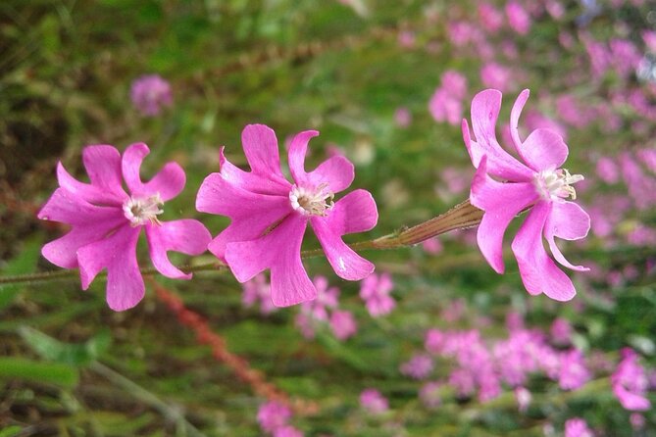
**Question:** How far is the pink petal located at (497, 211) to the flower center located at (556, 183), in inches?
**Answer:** 0.4 in

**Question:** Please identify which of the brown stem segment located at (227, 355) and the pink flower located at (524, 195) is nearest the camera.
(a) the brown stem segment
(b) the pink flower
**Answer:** b

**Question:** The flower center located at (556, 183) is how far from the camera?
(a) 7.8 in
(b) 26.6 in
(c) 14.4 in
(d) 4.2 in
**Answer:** d

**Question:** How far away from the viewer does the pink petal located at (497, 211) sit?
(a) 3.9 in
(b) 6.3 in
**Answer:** a

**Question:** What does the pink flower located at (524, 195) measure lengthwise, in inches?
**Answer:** 0.9 in

